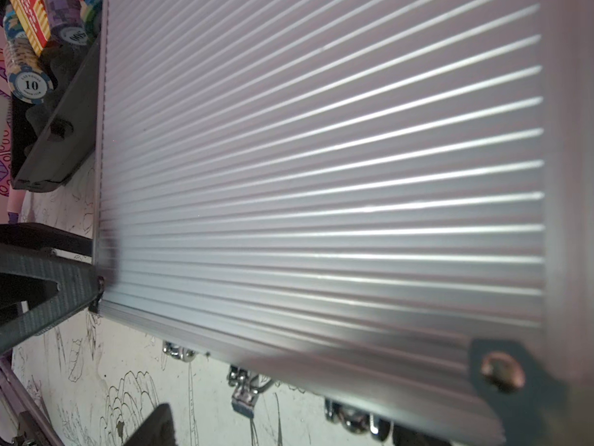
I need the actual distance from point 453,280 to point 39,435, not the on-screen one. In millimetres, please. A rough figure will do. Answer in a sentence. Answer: My estimate is 545mm.
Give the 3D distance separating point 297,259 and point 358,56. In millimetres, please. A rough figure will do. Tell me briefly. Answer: About 50mm apart.
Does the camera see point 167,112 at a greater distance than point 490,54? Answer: Yes
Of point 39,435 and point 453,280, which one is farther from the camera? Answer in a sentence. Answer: Point 39,435 is more distant.
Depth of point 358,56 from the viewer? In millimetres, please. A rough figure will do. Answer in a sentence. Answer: The depth is 83mm.
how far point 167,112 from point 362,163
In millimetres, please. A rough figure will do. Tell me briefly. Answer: approx 94mm
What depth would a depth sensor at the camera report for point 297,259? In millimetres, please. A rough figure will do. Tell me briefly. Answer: Somewhere near 88mm.
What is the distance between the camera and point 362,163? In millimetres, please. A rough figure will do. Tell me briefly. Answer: 79mm, roughly.
